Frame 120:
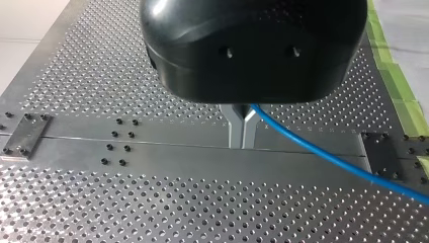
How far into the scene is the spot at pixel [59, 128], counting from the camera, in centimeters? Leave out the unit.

56.7

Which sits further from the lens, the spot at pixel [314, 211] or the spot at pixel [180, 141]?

spot at pixel [180, 141]

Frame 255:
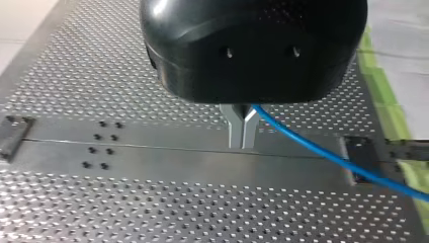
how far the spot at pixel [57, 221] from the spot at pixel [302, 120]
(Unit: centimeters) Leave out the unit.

45.2

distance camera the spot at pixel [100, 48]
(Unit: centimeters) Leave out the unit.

72.2

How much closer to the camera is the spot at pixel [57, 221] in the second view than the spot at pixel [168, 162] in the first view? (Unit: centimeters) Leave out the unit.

7.0

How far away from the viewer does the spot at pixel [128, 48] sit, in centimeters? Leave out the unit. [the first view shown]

72.2

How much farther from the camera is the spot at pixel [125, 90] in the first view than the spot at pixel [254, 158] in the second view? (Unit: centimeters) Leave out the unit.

9.7

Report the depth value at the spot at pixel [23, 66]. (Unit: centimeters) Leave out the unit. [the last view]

67.3

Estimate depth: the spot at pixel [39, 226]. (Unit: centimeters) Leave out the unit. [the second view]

44.7

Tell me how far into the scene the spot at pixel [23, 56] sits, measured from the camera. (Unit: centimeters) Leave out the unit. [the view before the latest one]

71.5

